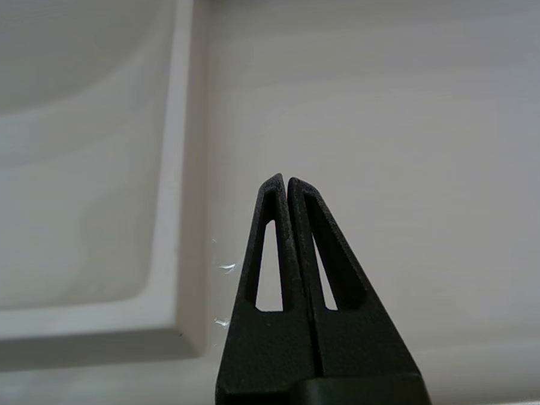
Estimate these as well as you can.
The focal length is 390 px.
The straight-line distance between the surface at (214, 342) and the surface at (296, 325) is 188 mm.
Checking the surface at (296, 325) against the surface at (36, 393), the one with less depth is the surface at (296, 325).
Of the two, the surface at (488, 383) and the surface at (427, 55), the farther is the surface at (427, 55).
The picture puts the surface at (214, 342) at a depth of 249 mm.
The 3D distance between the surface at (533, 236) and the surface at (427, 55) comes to 197 mm.
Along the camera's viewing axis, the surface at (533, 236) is 275 mm out.
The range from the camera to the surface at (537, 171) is 301 mm.
